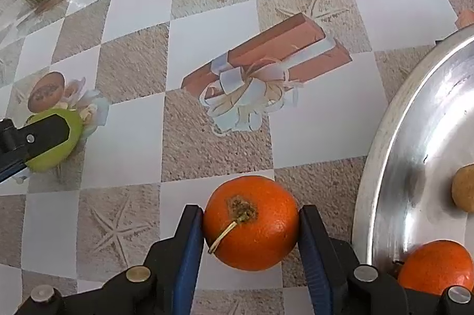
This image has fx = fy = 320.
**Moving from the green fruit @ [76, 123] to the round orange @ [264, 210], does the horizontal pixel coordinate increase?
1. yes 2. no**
1.

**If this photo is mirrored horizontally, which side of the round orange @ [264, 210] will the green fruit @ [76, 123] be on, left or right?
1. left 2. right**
2.

